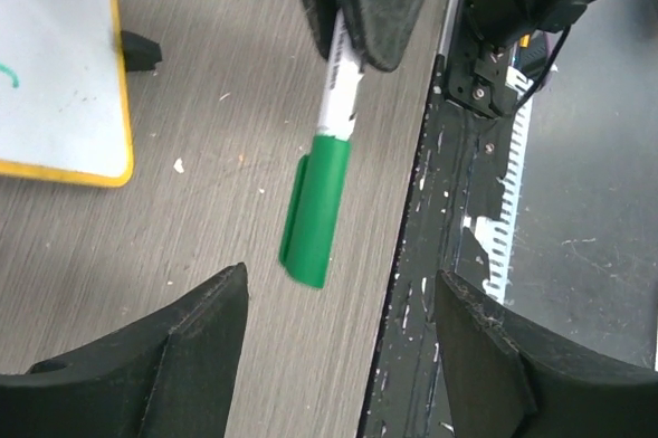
Ignoring sideways offset, the whiteboard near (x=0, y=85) is ahead of the fingertips along the tool axis by 108 millimetres.
Right now, the green marker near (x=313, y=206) is 30 millimetres from the gripper tips.
Measured sideways from the fingers, the position of the whiteboard is 158 millimetres left.
